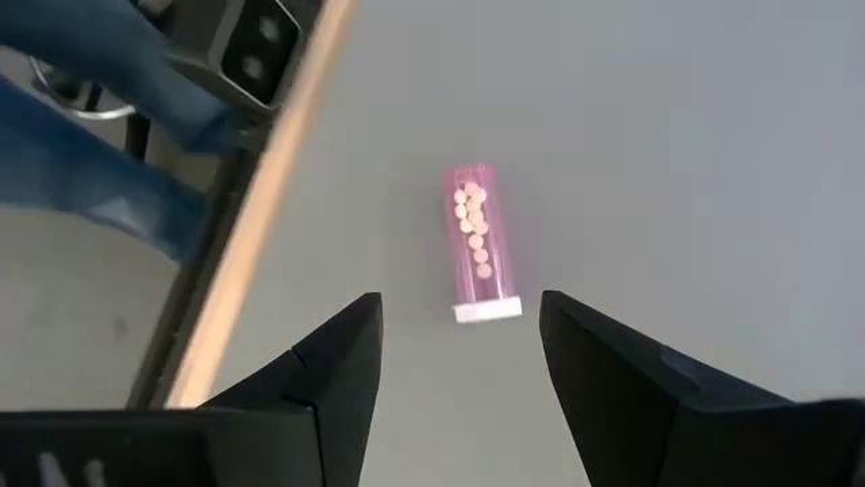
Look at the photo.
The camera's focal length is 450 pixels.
What does the pink bottle at (488,299) measure lengthwise (centimetres)? No need to be exact. Answer in a sentence.

The length of the pink bottle at (488,299) is about 7 centimetres.

how far away is the pink bottle at (488,299) from the camera in this shot
In centimetres, please. No need to be exact. Answer in a sentence.

The pink bottle at (488,299) appears at a camera distance of 20 centimetres.

Is the pink bottle at (488,299) more than 1.4 centimetres in width? (Y/N)

Y

